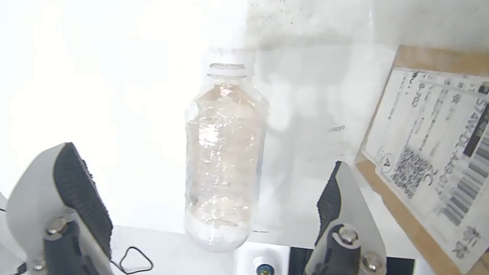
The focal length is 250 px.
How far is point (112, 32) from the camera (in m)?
0.231
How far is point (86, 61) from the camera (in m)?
0.247
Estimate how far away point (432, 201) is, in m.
0.130
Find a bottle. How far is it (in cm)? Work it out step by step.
Pixel: (225, 117)
Edges: (215, 251), (230, 50)
Span in the image = sqrt((230 - 215)**2 + (251 - 50)**2) = 202 px
Physical span ~ 17.2 cm
Distance = focal length * physical span / span in the image = 250 * 17.2 / 202 = 21.3 cm
